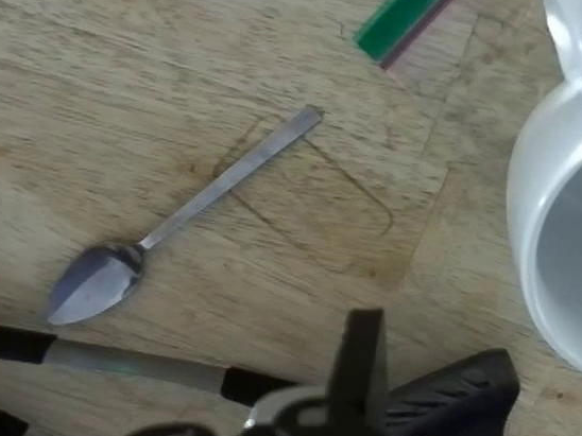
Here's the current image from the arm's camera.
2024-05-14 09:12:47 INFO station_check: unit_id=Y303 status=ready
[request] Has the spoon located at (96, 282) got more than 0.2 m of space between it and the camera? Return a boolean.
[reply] True
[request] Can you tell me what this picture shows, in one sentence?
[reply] A metal spoon lies on a wooden surface, with part of a white mug at the right, a green object at the top and dark gripper parts along the bottom.
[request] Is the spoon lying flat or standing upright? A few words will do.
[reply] Lying flat
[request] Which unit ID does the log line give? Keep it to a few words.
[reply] Y303
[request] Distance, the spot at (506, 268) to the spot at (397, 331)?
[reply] 0.059 m
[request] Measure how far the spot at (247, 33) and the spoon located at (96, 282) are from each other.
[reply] 0.129 m
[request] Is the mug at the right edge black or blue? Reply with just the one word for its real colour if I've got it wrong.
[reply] White
